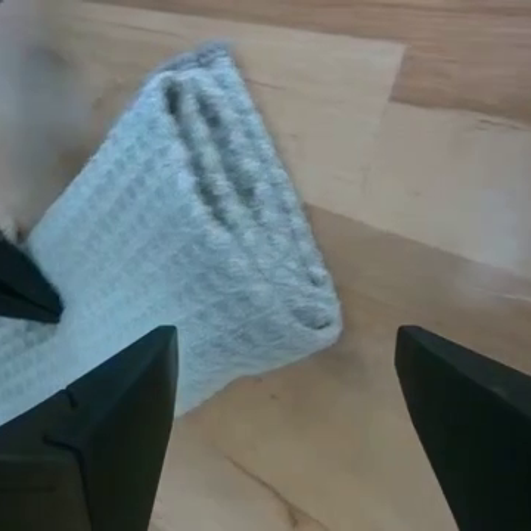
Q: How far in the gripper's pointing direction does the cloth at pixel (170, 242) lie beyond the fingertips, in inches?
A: Roughly 1.7 inches
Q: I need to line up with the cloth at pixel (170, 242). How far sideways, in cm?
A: Left 3.6 centimeters
